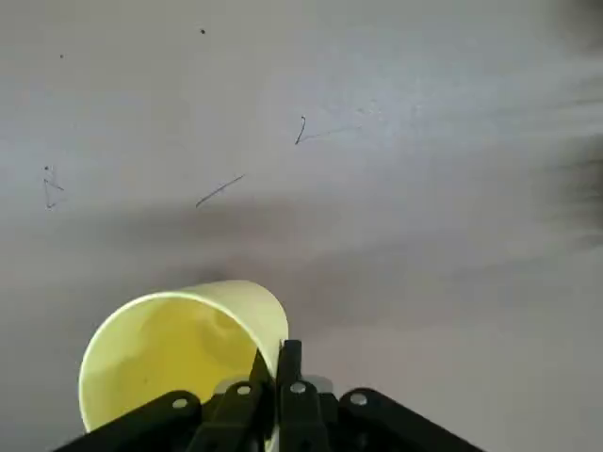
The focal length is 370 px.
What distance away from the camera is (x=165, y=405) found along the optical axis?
3.98 inches

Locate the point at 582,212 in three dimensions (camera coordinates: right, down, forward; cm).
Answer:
(21.4, -1.2, 27.6)

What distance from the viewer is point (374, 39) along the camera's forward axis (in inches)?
10.08

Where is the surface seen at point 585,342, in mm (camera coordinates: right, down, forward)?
(230, 93, 294)

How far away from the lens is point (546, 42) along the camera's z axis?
10.07 inches

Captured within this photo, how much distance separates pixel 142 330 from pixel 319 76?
0.201 metres

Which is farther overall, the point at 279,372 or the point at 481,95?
the point at 481,95

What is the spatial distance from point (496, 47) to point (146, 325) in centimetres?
28.6

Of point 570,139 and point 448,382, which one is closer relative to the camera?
point 570,139

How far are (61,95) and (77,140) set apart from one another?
0.033m

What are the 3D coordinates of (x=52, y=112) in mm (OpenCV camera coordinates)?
(-184, -85, 266)

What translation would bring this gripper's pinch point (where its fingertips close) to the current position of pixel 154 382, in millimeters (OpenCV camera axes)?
(-62, 19, 16)

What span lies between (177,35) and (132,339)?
0.689 feet

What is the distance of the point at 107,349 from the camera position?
0.476ft

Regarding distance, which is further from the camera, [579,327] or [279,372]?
[579,327]

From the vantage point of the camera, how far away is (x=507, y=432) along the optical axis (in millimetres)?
309

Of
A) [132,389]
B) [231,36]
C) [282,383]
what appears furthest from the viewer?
[231,36]

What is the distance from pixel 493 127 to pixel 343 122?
0.110m

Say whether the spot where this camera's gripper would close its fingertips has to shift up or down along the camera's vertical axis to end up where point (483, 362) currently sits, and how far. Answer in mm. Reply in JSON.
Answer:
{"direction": "down", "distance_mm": 56}

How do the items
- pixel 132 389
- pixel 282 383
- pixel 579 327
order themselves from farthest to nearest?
pixel 579 327 > pixel 132 389 > pixel 282 383

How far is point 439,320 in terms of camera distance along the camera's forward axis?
0.291m

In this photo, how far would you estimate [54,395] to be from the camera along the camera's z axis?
30.5 centimetres

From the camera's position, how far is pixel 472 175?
0.272 meters

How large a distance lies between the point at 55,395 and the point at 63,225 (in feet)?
0.485

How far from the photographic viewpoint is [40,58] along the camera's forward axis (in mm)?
259

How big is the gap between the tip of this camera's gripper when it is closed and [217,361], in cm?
6.9

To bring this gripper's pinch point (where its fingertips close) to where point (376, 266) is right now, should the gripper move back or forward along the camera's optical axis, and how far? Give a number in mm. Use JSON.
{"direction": "forward", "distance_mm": 129}
